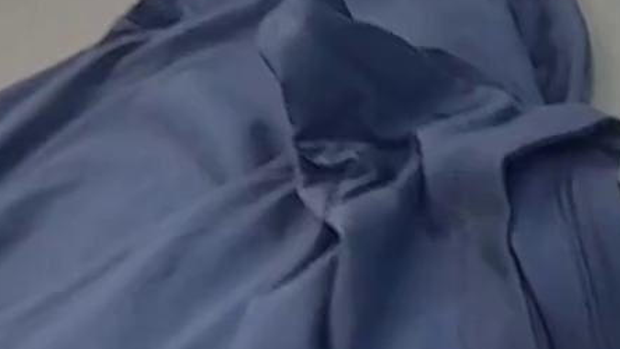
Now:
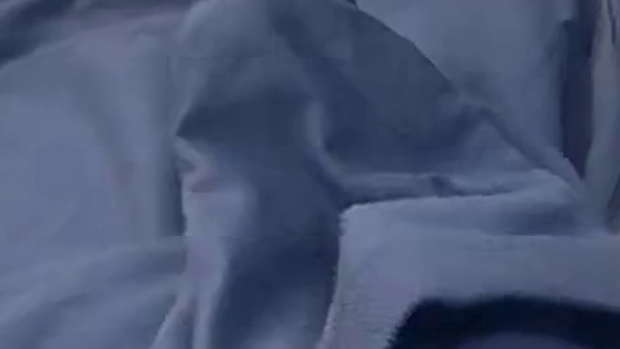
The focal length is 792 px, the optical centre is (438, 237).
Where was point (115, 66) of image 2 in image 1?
[178, 92]
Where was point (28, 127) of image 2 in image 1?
[110, 163]
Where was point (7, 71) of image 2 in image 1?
[76, 131]
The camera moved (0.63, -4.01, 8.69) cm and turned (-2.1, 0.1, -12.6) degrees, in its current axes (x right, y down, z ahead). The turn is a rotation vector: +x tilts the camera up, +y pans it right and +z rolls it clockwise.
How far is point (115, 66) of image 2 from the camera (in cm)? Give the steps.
Same point in image 1: (178, 92)
Lens distortion: too large to triangulate
Depth by eye ~ 27.1 cm
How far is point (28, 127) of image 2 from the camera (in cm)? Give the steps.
Same point in image 1: (110, 163)
Lens distortion: too large to triangulate
Depth by eye ~ 25.8 cm
